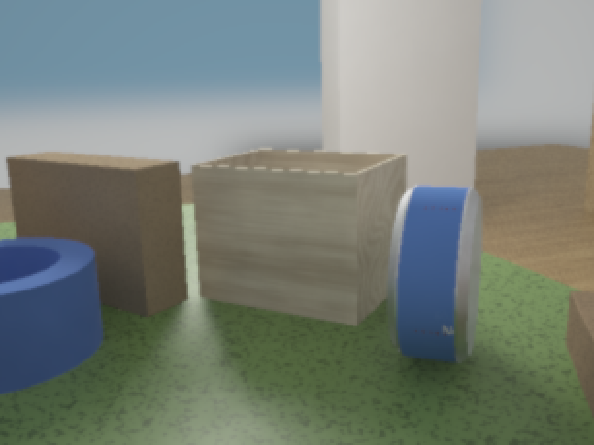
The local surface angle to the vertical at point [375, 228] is 0 degrees.
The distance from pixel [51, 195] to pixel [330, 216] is 18.8 centimeters.
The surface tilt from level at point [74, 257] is 1 degree.
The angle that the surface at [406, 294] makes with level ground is 87 degrees.
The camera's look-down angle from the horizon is 14 degrees.
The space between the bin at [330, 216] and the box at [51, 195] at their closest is 0.8 centimeters.
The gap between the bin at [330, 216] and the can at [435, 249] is 2.7 centimeters.
